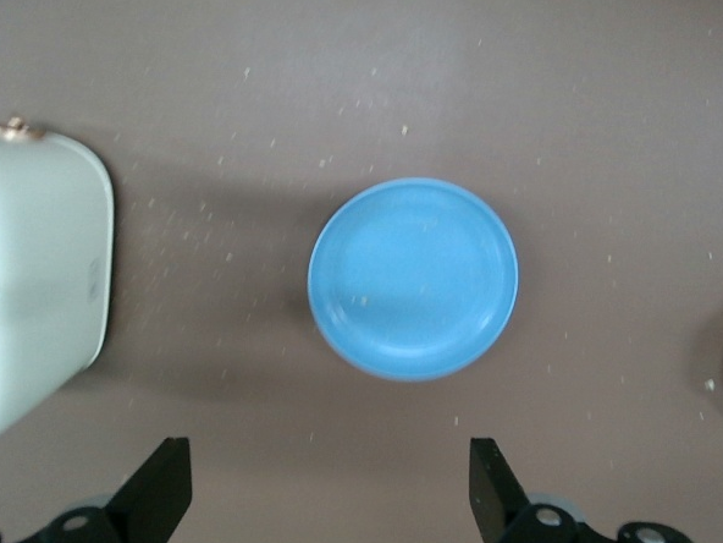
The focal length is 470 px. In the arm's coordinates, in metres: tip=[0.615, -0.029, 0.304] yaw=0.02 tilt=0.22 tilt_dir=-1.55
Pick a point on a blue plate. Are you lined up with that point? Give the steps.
Blue plate: at (413, 265)
Where the gripper would land: (350, 237)
Error right in the image: about 0.061 m
Error up in the image: about -0.031 m
Image right, in the arm's axes = (cos(yaw), sin(yaw)) = (cos(0.02), sin(0.02)) = (1.000, 0.020)
Image up, in the arm's axes = (-sin(yaw), cos(yaw)) = (-0.020, 1.000)
Move = error right * image right + error up * image up = 0.061 * (1.000, 0.020) + (-0.031) * (-0.020, 1.000) = (0.062, -0.030) m
Goal = tip + move = (0.615, -0.029) + (0.062, -0.030) = (0.677, -0.059) m
Length of the move = sqrt(0.062^2 + (-0.030)^2) = 0.069 m
Lined up (within 0.02 m)? 0.069 >= 0.02, so no
